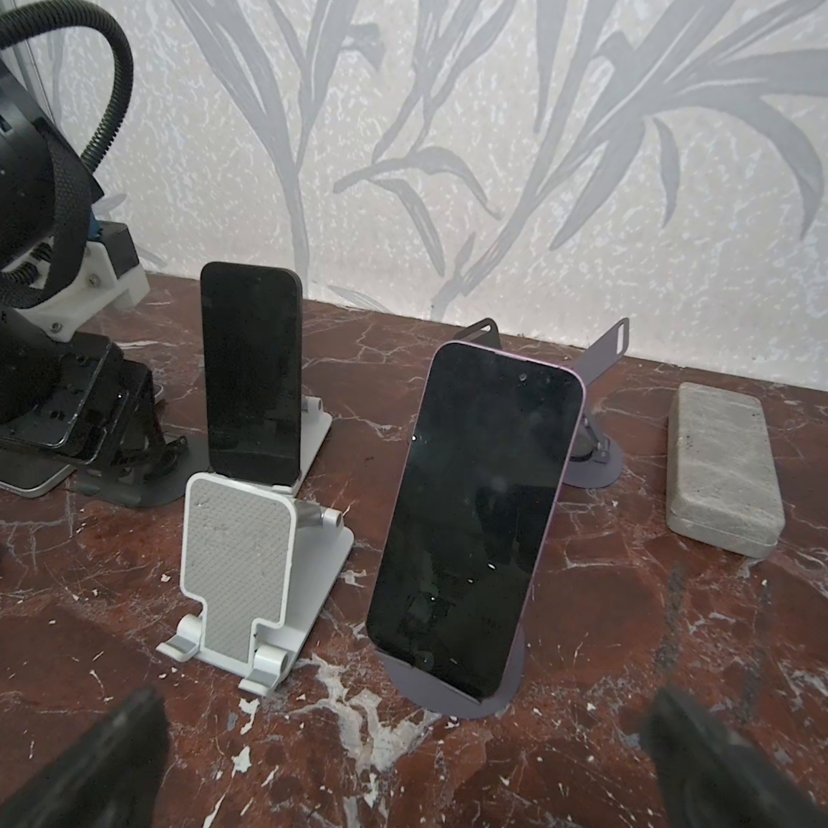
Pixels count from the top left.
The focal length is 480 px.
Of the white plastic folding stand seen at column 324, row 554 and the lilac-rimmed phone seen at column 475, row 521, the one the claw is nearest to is the lilac-rimmed phone.
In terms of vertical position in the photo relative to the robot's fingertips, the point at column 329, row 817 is further down.
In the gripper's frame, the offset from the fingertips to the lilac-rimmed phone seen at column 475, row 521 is 31 mm right, 44 mm down and 118 mm forward.
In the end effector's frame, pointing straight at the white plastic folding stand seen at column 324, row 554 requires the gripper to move down.
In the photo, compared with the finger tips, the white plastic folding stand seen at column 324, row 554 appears higher.
